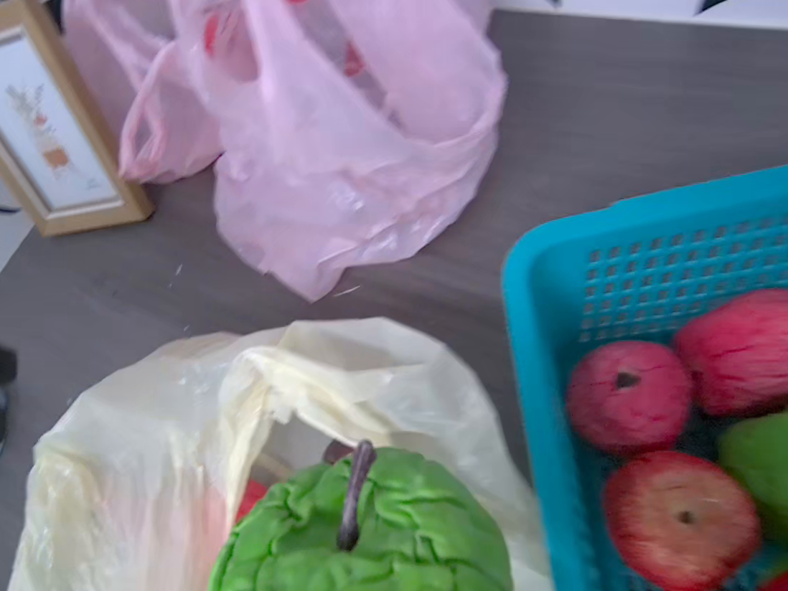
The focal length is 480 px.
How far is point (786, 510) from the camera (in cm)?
23.1
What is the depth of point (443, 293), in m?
0.391
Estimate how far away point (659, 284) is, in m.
0.274
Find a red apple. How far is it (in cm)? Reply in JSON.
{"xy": [677, 509], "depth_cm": 23.3}
